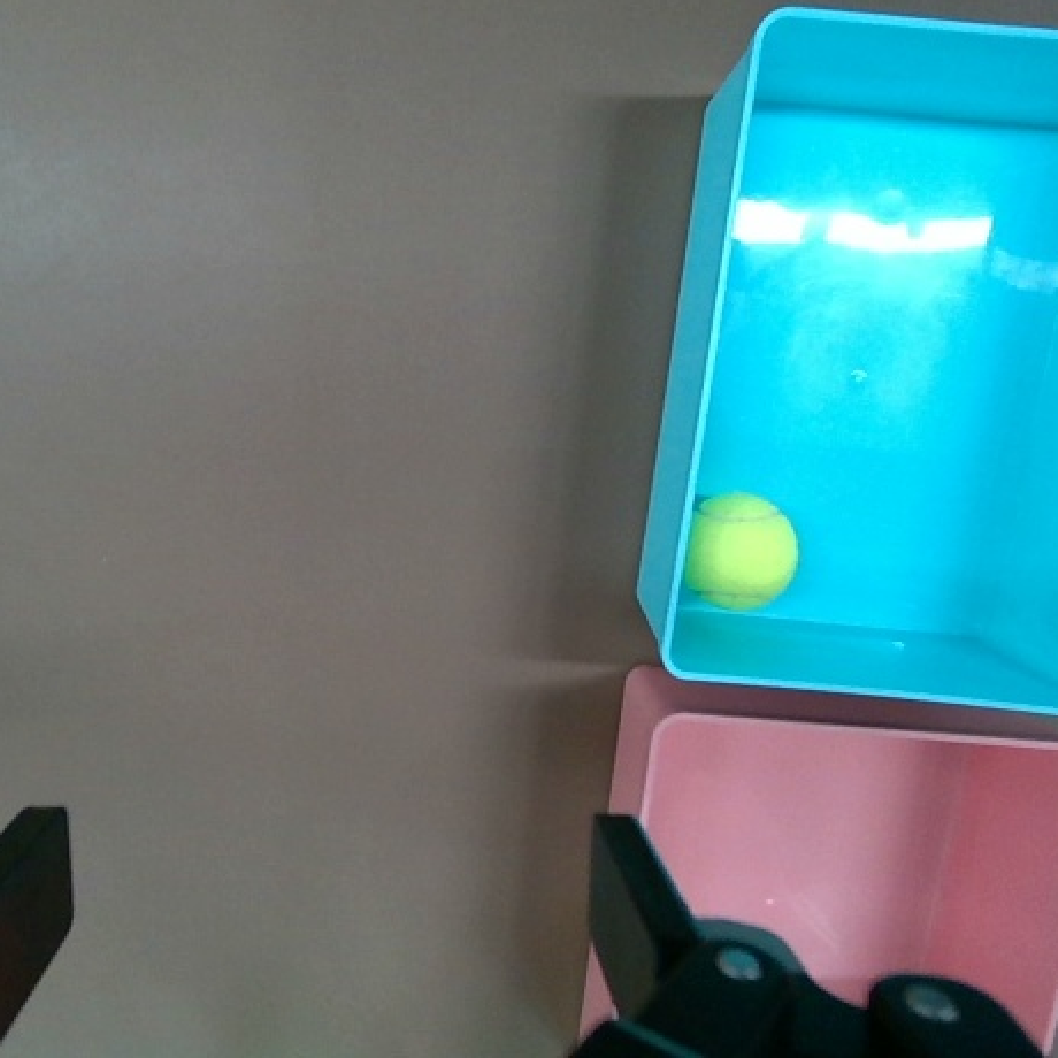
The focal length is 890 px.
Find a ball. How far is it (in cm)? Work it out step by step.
Position in the image: (741, 553)
Opposite edges: (731, 611), (754, 496)
Apparent size = sqrt((754 - 731)^2 + (611 - 496)^2) = 117 px
Physical size: about 6.6 cm
Distance from the camera = focal length * physical size / apparent size = 890 * 6.6 / 117 = 50.2 cm
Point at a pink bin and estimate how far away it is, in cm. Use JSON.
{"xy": [1036, 760], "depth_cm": 50.2}
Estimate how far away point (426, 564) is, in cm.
54.5
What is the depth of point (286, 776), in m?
0.569
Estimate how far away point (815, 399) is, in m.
0.526
